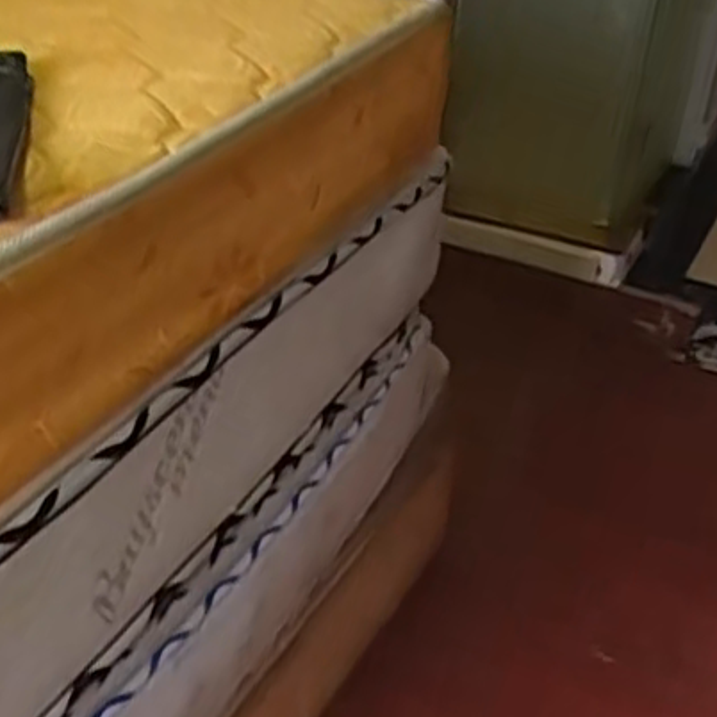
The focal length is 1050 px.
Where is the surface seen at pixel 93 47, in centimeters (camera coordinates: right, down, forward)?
(-25.6, -30.0, 104.3)

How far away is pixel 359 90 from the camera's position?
3.606ft

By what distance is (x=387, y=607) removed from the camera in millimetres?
1780

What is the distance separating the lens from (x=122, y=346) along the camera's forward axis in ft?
2.798

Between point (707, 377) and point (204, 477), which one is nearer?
point (204, 477)

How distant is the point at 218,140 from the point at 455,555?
116.8 cm

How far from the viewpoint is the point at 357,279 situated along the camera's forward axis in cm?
126.9

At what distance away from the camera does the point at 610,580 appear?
2.029 m

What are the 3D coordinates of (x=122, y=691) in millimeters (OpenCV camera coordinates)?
(-217, 306, 944)

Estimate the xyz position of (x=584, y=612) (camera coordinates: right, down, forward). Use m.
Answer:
(0.433, 0.488, 1.967)

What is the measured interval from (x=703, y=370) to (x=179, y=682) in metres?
2.013

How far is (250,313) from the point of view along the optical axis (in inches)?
39.86

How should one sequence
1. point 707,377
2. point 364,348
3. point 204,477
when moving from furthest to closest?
point 707,377 → point 364,348 → point 204,477

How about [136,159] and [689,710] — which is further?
[689,710]

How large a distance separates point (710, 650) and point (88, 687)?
127.4 centimetres

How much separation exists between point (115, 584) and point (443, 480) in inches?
44.60

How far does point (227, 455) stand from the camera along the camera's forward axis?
3.488 feet

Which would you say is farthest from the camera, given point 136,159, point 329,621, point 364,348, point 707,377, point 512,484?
point 707,377

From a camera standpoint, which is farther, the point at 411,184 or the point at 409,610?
the point at 409,610

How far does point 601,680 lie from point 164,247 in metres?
1.251

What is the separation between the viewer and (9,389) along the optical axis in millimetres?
745

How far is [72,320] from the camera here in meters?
0.781

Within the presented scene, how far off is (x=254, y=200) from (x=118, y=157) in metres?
0.171
